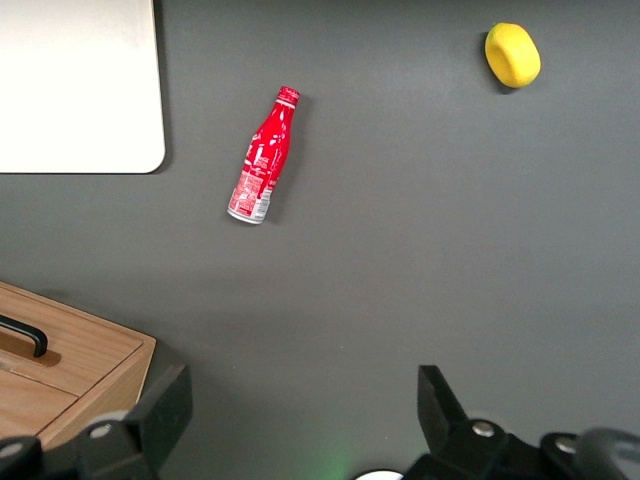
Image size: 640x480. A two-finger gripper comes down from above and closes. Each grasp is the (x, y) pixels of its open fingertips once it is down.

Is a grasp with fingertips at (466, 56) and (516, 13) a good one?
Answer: No

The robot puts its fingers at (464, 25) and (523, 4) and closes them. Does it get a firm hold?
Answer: No

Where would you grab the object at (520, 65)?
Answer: [[483, 82], [537, 37]]

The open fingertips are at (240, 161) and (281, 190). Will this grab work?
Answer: Yes

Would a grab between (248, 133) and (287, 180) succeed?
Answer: Yes

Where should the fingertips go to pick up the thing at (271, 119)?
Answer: [[245, 146], [292, 165]]

